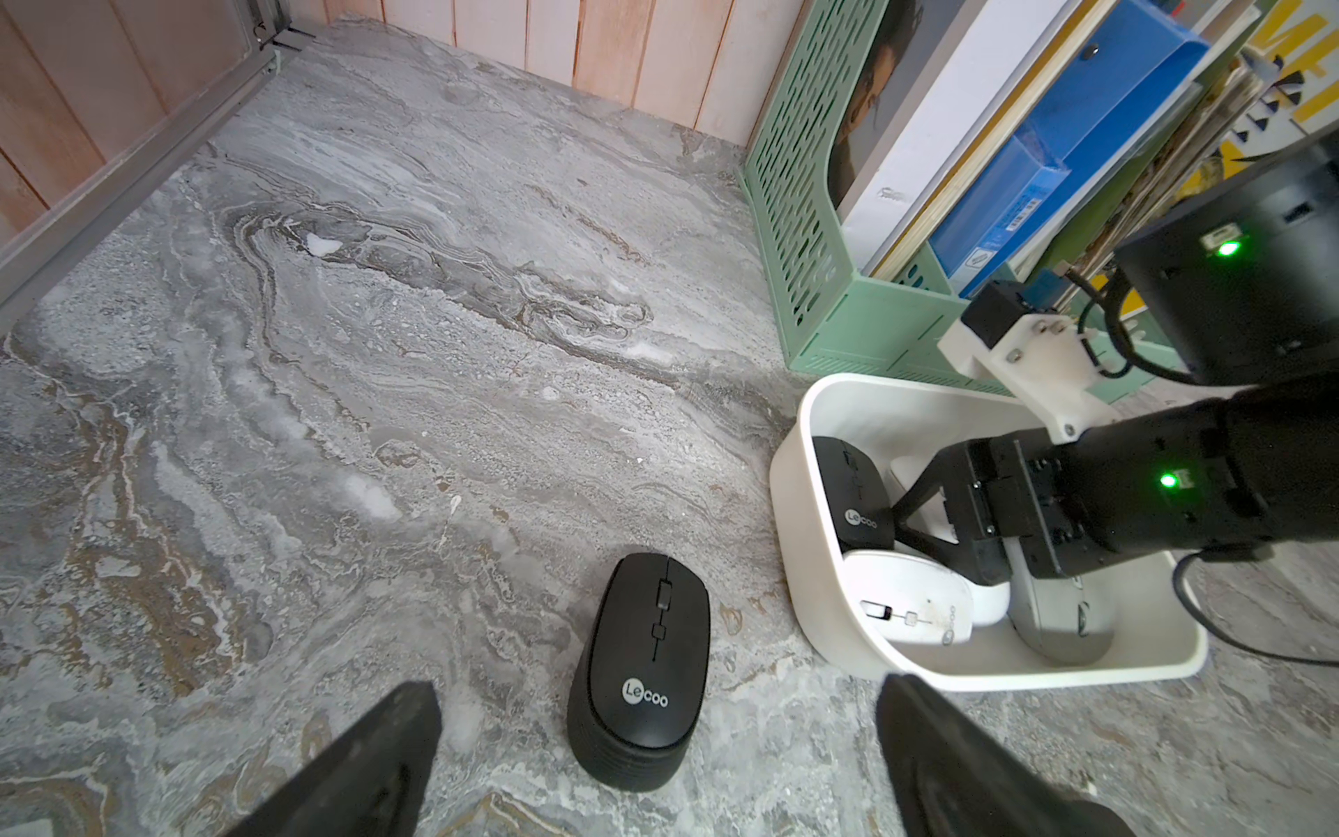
depth at the black mouse at (639,684) ... 20.0 centimeters
true width of the black mouse at (639,684) ... 5.6 centimeters
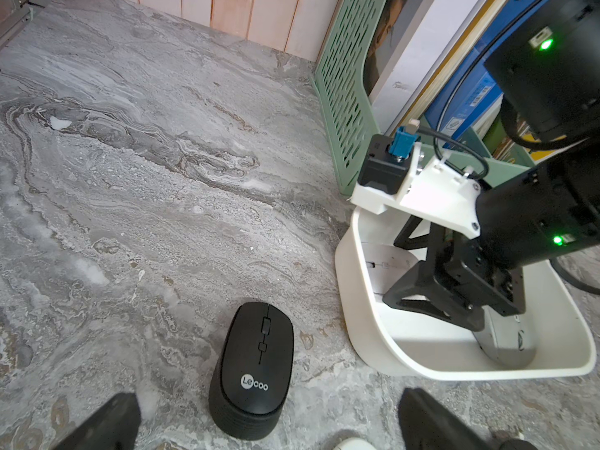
depth at the black mouse ... 19.7 centimeters
